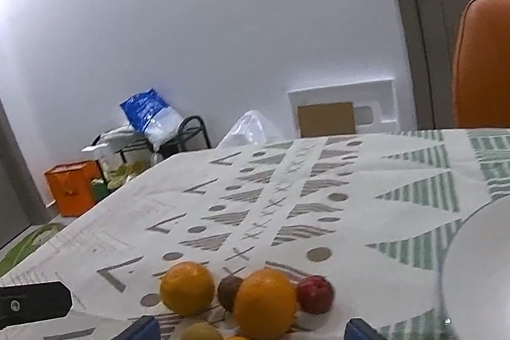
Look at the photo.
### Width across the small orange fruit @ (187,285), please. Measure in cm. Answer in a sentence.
The true width of the small orange fruit @ (187,285) is 3.9 cm.

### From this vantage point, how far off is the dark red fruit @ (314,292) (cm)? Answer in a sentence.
The distance between the camera and the dark red fruit @ (314,292) comes out to 25.5 cm.

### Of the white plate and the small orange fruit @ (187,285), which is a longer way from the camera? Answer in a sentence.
When the white plate and the small orange fruit @ (187,285) are compared by camera distance, the farther is the small orange fruit.

